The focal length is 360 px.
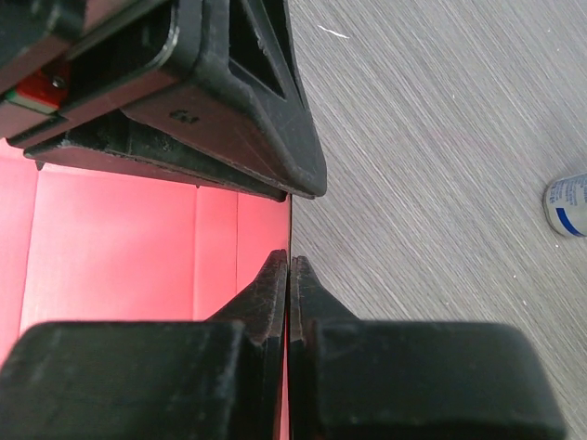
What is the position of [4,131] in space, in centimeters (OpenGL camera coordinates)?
(-5.7, 1.8, -7.1)

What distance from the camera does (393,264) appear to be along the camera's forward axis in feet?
0.820

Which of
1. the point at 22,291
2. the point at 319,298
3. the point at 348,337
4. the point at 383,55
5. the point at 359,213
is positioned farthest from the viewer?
the point at 383,55

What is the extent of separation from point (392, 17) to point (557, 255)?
24.0 cm

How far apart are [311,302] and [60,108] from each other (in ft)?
0.222

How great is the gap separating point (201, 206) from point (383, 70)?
175 mm

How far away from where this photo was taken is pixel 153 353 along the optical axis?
33 millimetres

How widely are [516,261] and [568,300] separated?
0.200ft

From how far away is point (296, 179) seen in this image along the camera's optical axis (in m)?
0.106

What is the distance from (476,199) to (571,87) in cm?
17.8

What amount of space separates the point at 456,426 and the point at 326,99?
24.9 centimetres

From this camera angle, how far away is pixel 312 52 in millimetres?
260

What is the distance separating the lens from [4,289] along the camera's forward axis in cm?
17.8

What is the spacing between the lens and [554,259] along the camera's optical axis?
29.9 centimetres

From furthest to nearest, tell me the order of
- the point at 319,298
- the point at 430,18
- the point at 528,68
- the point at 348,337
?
the point at 528,68 → the point at 430,18 → the point at 319,298 → the point at 348,337

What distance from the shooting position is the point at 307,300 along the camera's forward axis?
0.094m

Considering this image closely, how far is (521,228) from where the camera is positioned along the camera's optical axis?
0.294 meters

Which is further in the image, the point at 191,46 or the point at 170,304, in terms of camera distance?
the point at 170,304

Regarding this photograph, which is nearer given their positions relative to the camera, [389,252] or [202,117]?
[202,117]

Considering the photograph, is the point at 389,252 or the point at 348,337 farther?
the point at 389,252

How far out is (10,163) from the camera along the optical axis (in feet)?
0.611

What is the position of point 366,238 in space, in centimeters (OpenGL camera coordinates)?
(4.9, -1.2, -24.7)

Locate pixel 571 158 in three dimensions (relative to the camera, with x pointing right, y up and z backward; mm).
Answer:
(254, 56, -328)
